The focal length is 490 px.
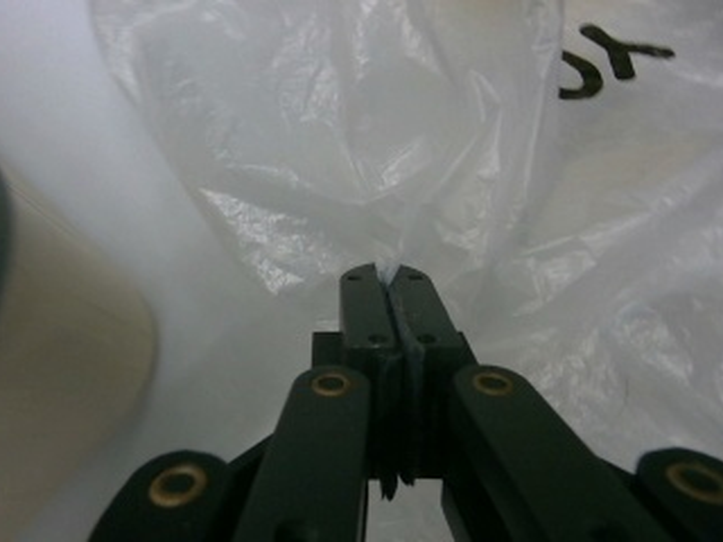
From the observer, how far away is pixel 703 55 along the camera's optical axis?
183 mm

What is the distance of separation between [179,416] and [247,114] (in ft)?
0.365

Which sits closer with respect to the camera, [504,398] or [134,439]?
[504,398]

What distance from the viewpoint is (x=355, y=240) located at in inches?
6.53

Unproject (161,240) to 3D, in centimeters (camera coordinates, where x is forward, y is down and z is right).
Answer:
(17.4, -1.1, -7.3)

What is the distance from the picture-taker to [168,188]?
0.595ft

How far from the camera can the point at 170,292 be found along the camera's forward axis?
16.7cm

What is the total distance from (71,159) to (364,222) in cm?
12.3

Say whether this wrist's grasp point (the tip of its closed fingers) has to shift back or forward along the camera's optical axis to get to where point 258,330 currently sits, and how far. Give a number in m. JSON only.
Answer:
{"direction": "forward", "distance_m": 0.048}

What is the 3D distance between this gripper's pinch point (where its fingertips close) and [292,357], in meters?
0.055

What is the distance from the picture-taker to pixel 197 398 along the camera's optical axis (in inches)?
6.09

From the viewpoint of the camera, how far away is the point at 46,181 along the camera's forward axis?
0.188m

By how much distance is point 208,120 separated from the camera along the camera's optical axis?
0.603ft

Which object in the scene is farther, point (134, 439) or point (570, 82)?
point (570, 82)

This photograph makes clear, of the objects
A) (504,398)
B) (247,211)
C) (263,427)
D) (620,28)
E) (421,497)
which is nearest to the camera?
(504,398)

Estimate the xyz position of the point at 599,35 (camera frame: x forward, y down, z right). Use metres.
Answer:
(0.192, -0.091, 0.092)

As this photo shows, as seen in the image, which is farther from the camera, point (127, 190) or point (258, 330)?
point (127, 190)

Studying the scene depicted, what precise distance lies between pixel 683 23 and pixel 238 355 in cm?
20.2

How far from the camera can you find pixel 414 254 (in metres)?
0.163

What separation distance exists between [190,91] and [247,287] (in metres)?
0.084

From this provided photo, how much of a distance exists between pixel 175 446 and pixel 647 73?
0.210m

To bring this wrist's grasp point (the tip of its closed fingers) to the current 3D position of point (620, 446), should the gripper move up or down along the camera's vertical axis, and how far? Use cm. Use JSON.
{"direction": "down", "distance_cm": 3.8}

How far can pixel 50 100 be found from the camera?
8.00 inches

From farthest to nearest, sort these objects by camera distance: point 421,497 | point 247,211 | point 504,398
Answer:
point 247,211 > point 421,497 > point 504,398

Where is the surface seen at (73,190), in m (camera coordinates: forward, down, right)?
(0.185, -0.031, -0.112)

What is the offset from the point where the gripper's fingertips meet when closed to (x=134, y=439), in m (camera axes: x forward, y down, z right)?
(0.035, 0.045, -0.075)
